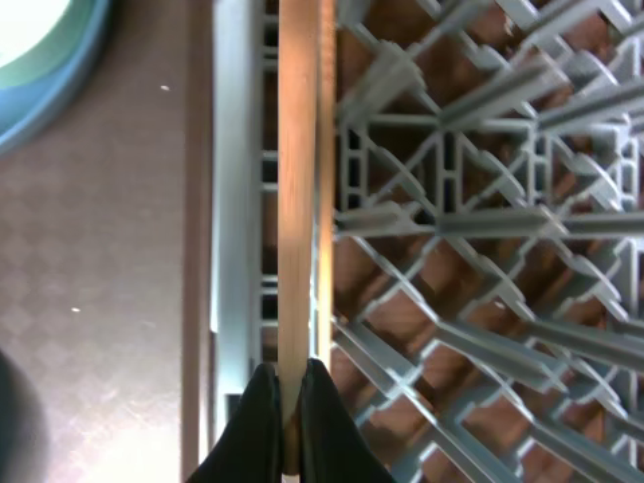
Question: Work out how far point <360, 120> is from the camera's viewpoint. Answer in a sentence.
Answer: The estimated depth of point <360, 120> from the camera is 20.5 centimetres.

Question: More than 6 centimetres between the camera and point <387, 57>? True or false?
Answer: true

Question: Distance from camera to point <582, 218>: does it exceed 30 centimetres? True or false?
Answer: false

Question: Does point <69, 152> fall at a range of less than 10 centimetres from the camera? True or false?
Answer: false

Question: Given 40 centimetres, is point <167, 247> nearer the camera than that? True or false?
Answer: true

